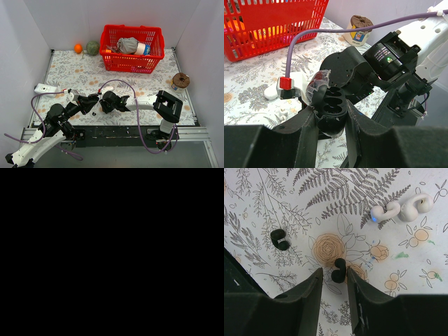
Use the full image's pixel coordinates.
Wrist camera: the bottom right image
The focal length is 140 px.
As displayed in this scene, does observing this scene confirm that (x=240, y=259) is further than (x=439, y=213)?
Yes

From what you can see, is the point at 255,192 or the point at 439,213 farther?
the point at 255,192

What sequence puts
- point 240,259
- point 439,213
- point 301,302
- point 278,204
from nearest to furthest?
point 301,302
point 439,213
point 278,204
point 240,259

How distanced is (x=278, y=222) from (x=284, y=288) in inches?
3.49

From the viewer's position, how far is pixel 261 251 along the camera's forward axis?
0.605 ft

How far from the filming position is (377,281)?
155 mm

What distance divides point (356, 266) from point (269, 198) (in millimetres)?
134

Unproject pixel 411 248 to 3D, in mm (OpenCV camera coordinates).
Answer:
(78, -5, 140)

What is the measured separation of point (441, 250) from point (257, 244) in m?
0.22

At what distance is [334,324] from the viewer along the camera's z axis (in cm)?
17.9

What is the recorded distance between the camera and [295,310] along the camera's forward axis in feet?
0.16

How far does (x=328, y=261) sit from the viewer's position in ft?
0.54

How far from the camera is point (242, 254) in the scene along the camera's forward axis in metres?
0.19

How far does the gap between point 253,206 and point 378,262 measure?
0.560ft

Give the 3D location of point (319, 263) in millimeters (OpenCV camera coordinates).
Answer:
(-20, 12, 168)

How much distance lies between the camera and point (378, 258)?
0.15 meters

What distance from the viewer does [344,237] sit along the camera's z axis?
155mm

